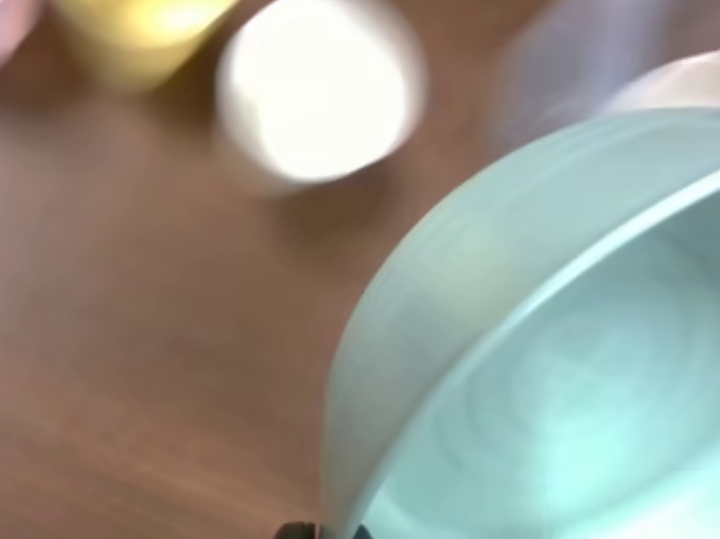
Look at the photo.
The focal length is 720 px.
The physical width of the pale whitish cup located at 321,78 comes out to 77 millimetres.
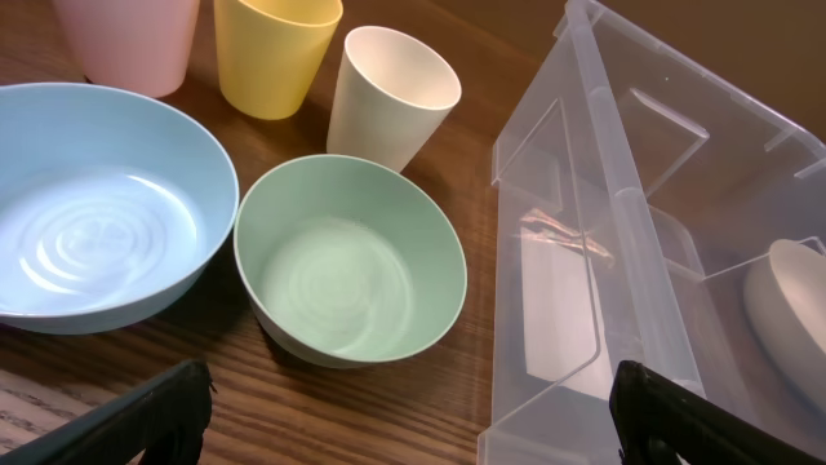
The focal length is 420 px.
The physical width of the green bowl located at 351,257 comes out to 113 millimetres.
